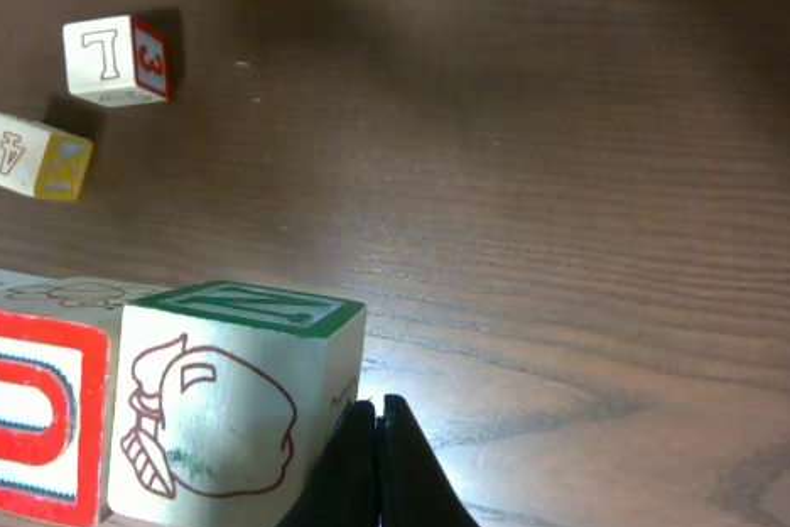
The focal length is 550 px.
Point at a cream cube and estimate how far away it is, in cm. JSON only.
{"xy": [115, 46], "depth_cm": 21.9}
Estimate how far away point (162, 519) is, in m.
0.07
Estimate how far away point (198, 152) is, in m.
0.25
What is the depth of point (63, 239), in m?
0.26
